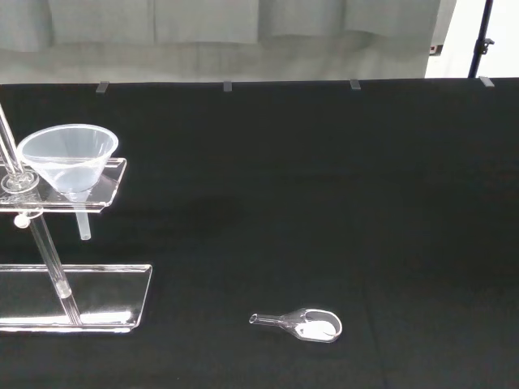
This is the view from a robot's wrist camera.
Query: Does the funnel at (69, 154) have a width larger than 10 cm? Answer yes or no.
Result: no
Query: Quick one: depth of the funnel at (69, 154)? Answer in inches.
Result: 19.6 in
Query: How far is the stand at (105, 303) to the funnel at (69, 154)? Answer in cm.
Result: 20.5 cm
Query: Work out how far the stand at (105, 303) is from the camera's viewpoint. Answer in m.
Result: 0.608 m
